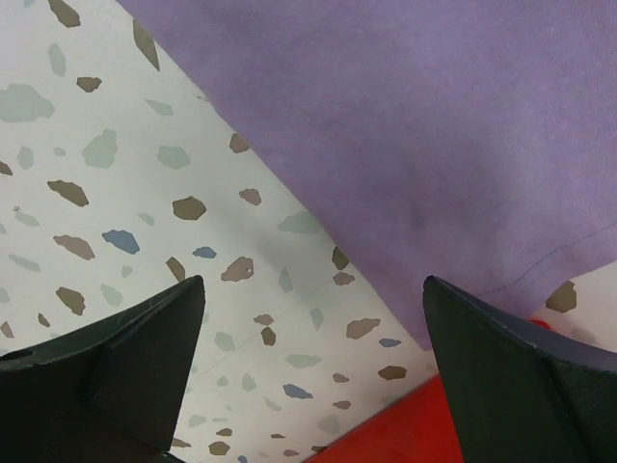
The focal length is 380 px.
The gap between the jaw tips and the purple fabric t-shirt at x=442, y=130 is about 7.9 centimeters.
